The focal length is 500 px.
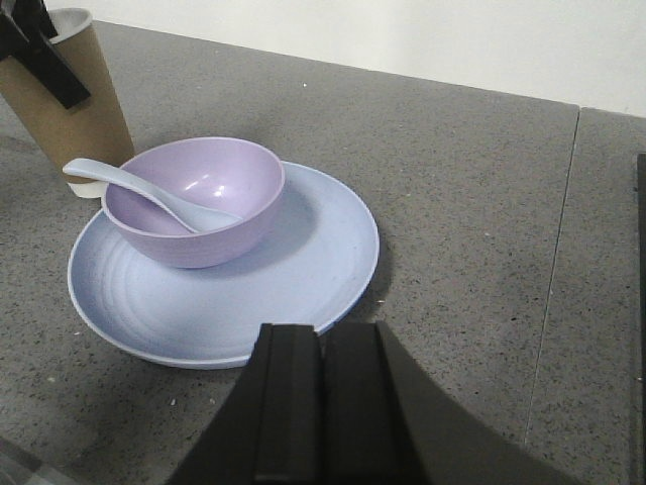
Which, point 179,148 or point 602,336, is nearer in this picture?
point 602,336

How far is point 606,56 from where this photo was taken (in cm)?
56.8

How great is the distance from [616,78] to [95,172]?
55.7cm

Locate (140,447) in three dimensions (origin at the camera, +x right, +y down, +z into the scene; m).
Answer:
(-0.100, 0.122, 0.278)

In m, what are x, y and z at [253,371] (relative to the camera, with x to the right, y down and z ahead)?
(-0.012, 0.026, 0.090)

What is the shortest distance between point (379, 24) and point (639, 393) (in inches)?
20.65

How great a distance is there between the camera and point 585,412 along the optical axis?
0.29 m

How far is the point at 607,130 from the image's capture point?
560 millimetres

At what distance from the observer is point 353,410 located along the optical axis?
82 mm

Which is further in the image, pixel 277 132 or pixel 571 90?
pixel 571 90

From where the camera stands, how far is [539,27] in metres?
0.58

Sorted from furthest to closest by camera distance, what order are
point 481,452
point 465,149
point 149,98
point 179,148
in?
point 149,98 → point 465,149 → point 179,148 → point 481,452

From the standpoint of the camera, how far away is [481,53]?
2.047 ft

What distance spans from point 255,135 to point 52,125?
0.737 feet

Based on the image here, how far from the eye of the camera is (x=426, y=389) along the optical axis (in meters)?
0.08

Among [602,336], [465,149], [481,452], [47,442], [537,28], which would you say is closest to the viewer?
[481,452]

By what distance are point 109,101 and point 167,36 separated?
1.575ft

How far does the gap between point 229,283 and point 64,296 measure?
0.12 meters

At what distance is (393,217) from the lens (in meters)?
0.43

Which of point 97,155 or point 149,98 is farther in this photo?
point 149,98

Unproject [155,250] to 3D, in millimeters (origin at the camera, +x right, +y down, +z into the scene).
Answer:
(-110, 16, 333)

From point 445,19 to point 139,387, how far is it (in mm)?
541

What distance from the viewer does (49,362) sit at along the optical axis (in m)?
0.32
